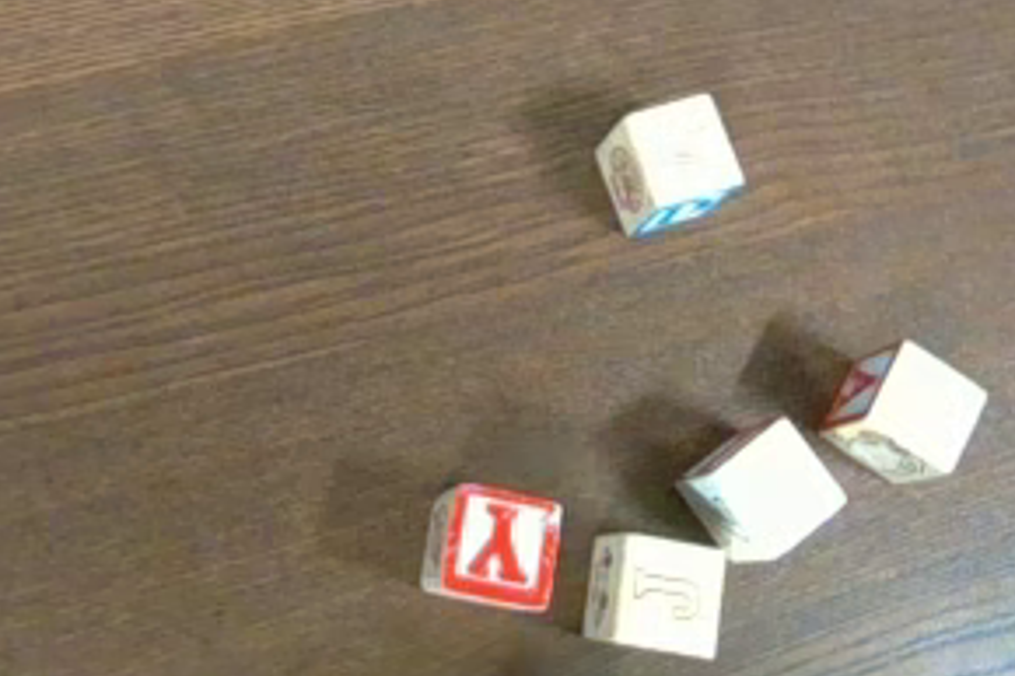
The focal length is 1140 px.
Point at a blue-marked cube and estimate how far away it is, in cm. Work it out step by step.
Position in the image: (666, 162)
Edge pixels: (607, 186), (728, 140)
Apparent span = sqrt((728 - 607)**2 + (186 - 140)**2) = 129 px
Actual span ~ 3.9 cm
Depth = focal length * actual span / apparent span = 1140 * 3.9 / 129 = 34.5 cm
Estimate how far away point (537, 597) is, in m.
0.31
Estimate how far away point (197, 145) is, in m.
0.36
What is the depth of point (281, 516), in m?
0.34
